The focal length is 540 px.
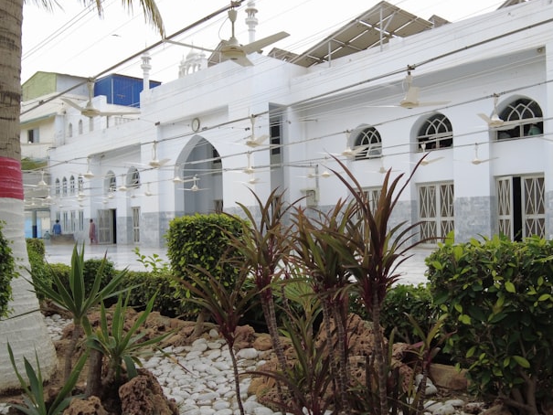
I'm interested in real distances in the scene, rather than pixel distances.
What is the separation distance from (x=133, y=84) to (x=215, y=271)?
29.6 m

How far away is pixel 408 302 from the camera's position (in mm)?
4206

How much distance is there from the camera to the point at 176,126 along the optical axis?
24121mm

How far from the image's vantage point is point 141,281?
669 cm

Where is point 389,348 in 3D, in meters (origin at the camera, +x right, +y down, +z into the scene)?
(0.43, 0.53, 2.00)

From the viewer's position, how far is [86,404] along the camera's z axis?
274 cm

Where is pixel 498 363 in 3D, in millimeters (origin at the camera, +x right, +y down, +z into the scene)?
(1150, 807, 2678)

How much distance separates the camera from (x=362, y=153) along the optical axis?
1889 centimetres

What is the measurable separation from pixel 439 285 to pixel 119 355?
1.88m

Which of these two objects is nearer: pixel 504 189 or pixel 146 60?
pixel 504 189

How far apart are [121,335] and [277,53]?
67.1 ft

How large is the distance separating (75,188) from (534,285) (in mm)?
31419

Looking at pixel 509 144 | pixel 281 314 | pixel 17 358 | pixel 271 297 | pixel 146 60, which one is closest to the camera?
pixel 271 297

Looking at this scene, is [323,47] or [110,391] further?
[323,47]

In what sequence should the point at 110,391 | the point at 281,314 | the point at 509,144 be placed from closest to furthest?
the point at 110,391 < the point at 281,314 < the point at 509,144

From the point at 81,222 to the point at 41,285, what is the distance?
29.2 metres

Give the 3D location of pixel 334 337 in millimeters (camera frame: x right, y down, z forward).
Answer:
(239, 535, 2200)

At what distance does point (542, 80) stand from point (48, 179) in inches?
1130

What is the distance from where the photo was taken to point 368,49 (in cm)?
1765

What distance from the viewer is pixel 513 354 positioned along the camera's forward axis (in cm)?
269

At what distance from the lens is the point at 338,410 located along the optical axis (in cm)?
193

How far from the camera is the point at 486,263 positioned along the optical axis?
2743mm
